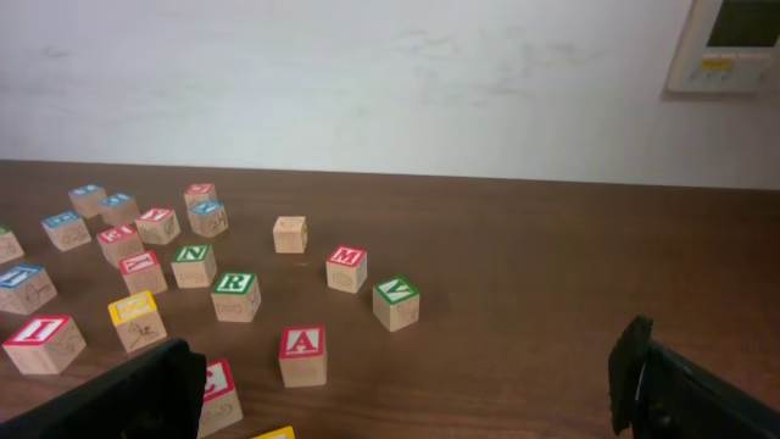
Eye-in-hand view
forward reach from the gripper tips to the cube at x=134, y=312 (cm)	18
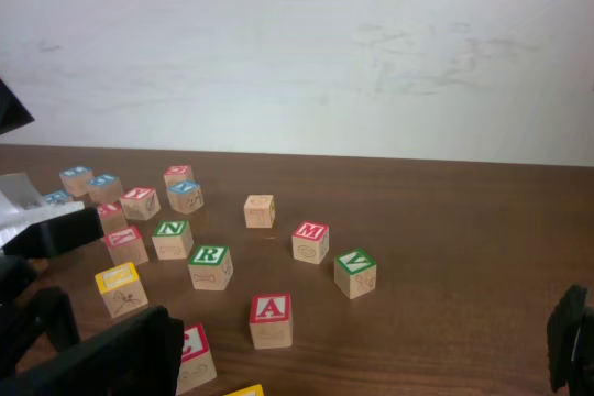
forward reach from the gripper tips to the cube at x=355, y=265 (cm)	20
